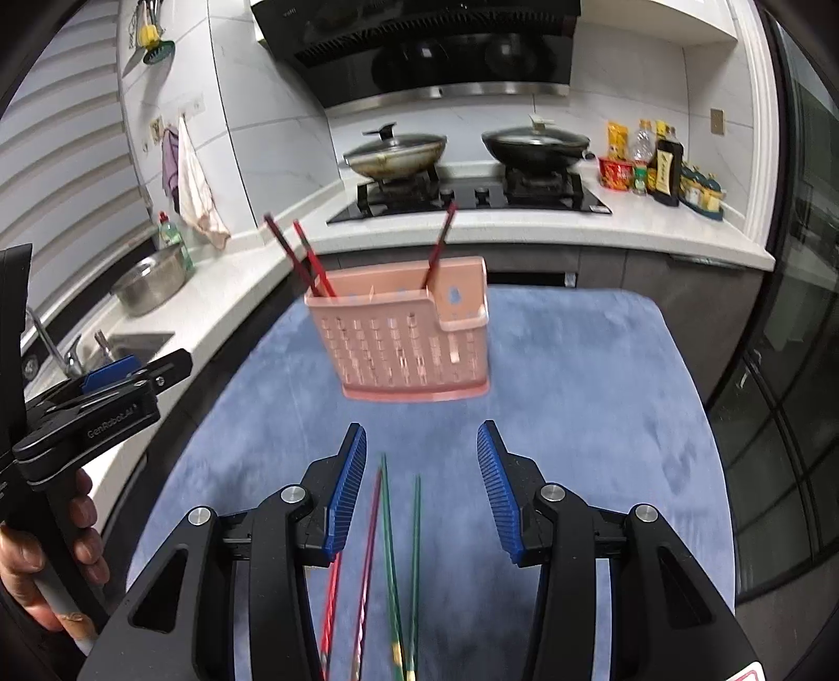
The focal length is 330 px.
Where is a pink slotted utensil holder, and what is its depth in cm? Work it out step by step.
Position in the image: (406, 335)
Edges: (321, 338), (487, 325)
Size in the image = √((487 − 321)² + (338 − 325)²) = 167 px
True size ≈ 18.0 cm
Depth = focal length × true size ÷ size in the image = 330 × 18.0 ÷ 167 = 35.6 cm
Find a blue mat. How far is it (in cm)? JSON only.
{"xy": [577, 377], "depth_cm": 37.8}
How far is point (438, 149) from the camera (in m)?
0.810
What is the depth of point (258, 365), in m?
0.493
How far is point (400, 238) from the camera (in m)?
0.720
